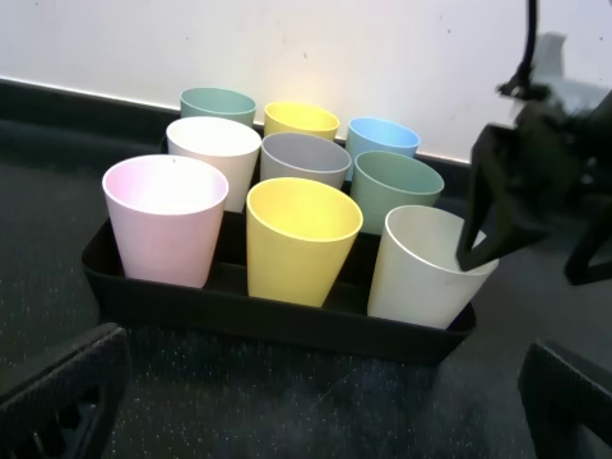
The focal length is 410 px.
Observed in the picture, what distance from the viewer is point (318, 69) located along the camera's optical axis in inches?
18.22

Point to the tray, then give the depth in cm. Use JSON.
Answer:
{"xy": [287, 325], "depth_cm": 27.5}

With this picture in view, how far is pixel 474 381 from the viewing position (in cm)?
29.3

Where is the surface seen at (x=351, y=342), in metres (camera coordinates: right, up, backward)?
(0.031, -0.078, -0.286)

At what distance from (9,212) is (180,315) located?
19.6 cm

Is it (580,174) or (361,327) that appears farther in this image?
(361,327)

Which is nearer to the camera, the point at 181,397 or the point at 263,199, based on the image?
the point at 181,397

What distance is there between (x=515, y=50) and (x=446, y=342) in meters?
0.361

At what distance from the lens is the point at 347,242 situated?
0.865ft

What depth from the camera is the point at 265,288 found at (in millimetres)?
283

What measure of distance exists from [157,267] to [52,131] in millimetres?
315

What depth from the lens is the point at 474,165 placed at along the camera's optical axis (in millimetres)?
221

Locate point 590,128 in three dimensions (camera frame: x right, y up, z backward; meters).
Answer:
(0.133, 0.047, -0.191)

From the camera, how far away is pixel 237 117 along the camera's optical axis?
0.404 m

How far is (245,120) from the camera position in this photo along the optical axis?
41.5 centimetres

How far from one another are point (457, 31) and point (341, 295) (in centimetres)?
32.0

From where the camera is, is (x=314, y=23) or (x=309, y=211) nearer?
(x=309, y=211)

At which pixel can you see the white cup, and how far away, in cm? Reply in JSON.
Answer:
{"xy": [427, 268], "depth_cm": 24.2}

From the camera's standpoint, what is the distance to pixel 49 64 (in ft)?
1.470
